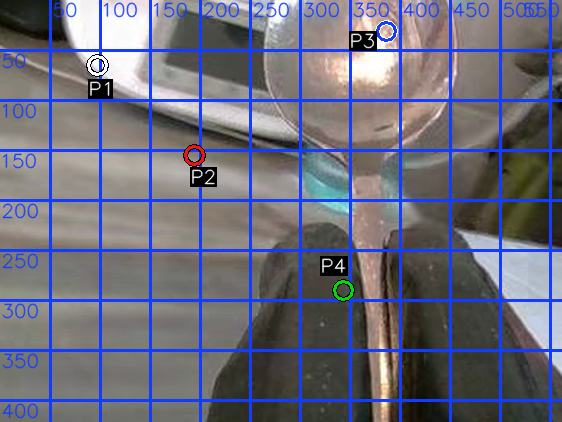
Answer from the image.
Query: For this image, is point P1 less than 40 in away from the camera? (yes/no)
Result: Yes.
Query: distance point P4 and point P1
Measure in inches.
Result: It's about 17.8 in.
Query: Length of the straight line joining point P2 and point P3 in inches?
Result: About 13.9 in.
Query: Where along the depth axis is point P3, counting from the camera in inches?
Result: Roughly 4.7 in.
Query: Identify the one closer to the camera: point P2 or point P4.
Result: Point P4, I think.
